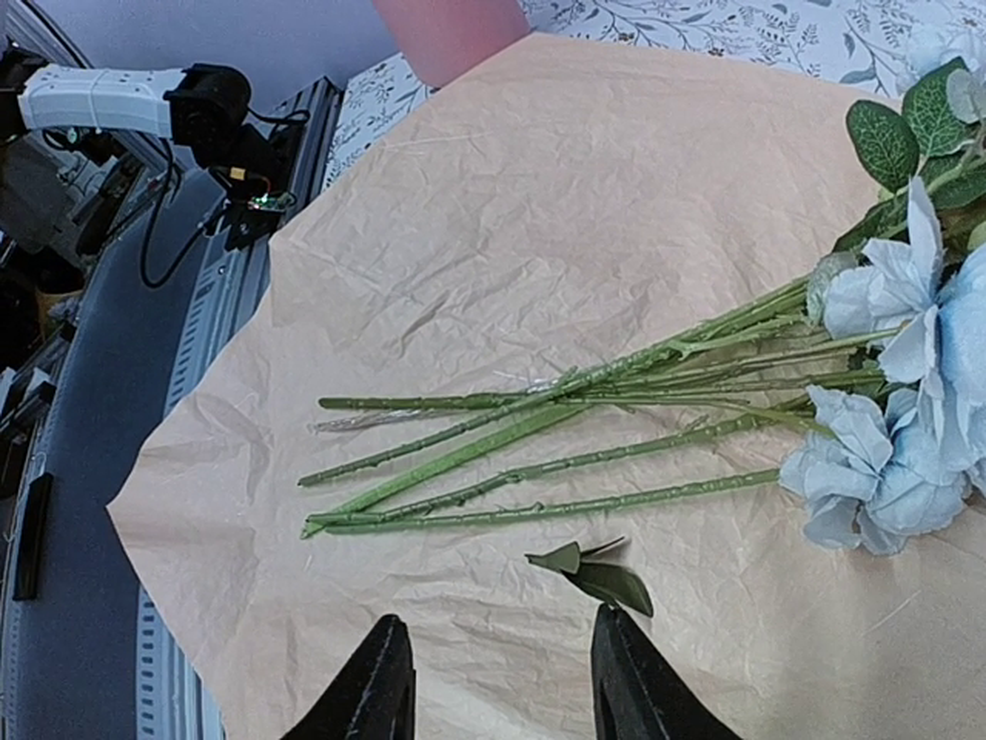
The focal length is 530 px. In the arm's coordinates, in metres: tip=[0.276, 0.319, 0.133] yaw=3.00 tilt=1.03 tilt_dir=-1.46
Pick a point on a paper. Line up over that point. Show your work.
Paper: pixel (587, 199)
Going straight down, the gripper lands at: (619, 637)
Gap right in the picture ~ 0.014 m (measured parallel to the ground, though from here the point appears left of the landing spot)
Gap up in the picture ~ 0.233 m
Picture right, in the arm's axes = (cos(yaw), sin(yaw)) = (cos(3.00), sin(3.00)) = (-0.990, 0.141)
Picture up, in the arm's axes = (-sin(yaw), cos(yaw)) = (-0.141, -0.990)
Move = gap right * picture right + gap up * picture up = 0.014 * (-0.990, 0.141) + 0.233 * (-0.141, -0.990) = (-0.047, -0.229) m
New position = tip + move = (0.276, 0.319) + (-0.047, -0.229) = (0.229, 0.090) m
Distance to move = sqrt((-0.047)**2 + (-0.229)**2) = 0.234 m
Already lined up (within 0.02 m)? 0.234 >= 0.02, so no
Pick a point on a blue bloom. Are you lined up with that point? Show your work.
Blue bloom: pixel (874, 484)
Going straight down, the gripper lands at: (619, 637)
Gap right in the picture ~ 0.100 m
Gap up in the picture ~ 0.032 m
Picture right, in the arm's axes = (cos(yaw), sin(yaw)) = (cos(3.00), sin(3.00)) = (-0.990, 0.141)
Picture up, in the arm's axes = (-sin(yaw), cos(yaw)) = (-0.141, -0.990)
Move = gap right * picture right + gap up * picture up = 0.100 * (-0.990, 0.141) + 0.032 * (-0.141, -0.990) = (-0.104, -0.018) m
New position = tip + move = (0.276, 0.319) + (-0.104, -0.018) = (0.172, 0.301) m
Distance to move = sqrt((-0.104)**2 + (-0.018)**2) = 0.106 m
Lined up (within 0.02 m)? 0.106 >= 0.02, so no
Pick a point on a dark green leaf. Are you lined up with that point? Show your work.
Dark green leaf: pixel (607, 581)
Going straight down, the gripper lands at: (619, 637)
Gap right in the picture ~ -0.002 m
Gap up in the picture ~ 0.023 m
Picture right, in the arm's axes = (cos(yaw), sin(yaw)) = (cos(3.00), sin(3.00)) = (-0.990, 0.141)
Picture up, in the arm's axes = (-sin(yaw), cos(yaw)) = (-0.141, -0.990)
Move = gap right * picture right + gap up * picture up = -0.002 * (-0.990, 0.141) + 0.023 * (-0.141, -0.990) = (-0.001, -0.023) m
New position = tip + move = (0.276, 0.319) + (-0.001, -0.023) = (0.275, 0.296) m
Distance to move = sqrt((-0.001)**2 + (-0.023)**2) = 0.023 m
Lined up (within 0.02 m)? 0.023 >= 0.02, so no
